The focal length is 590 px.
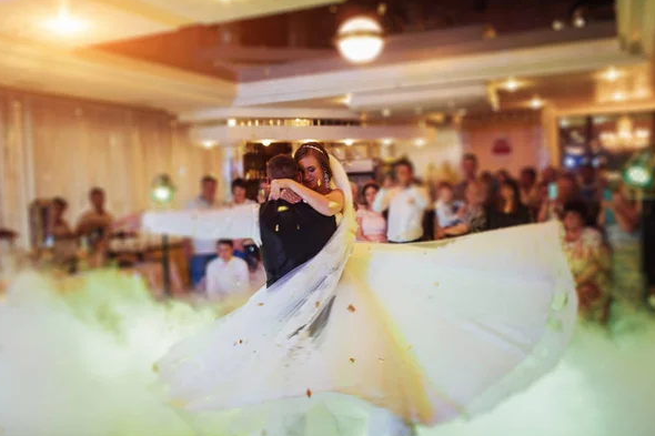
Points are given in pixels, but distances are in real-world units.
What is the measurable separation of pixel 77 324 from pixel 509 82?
361cm

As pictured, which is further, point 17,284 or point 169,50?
point 169,50

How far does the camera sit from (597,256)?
2602 mm

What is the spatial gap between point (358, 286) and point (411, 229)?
297 mm

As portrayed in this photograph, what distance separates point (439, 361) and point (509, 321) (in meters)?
0.26

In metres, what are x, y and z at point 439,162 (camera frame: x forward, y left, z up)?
(5.79, -1.10, 0.55)

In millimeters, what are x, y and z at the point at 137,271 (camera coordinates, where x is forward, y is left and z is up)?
(4646, 1502, -420)

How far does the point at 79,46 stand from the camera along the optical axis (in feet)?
11.8

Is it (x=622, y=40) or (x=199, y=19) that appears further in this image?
(x=622, y=40)

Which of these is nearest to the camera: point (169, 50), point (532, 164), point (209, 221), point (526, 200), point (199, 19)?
point (209, 221)

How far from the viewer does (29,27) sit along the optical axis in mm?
3135

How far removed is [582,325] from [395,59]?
2697 millimetres

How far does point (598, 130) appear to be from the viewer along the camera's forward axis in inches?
329

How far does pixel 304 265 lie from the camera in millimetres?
1385

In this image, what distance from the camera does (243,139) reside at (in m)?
1.41

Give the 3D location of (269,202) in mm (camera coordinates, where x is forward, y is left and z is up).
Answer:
(1336, 132, 35)

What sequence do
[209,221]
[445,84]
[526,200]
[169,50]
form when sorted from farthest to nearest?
[169,50] > [445,84] > [526,200] > [209,221]

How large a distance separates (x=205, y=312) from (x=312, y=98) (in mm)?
632

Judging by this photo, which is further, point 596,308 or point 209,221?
point 596,308

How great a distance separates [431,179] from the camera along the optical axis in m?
5.08

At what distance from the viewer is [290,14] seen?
7.16 metres

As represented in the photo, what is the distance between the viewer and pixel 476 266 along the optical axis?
1666 millimetres

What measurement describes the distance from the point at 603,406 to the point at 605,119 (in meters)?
7.56
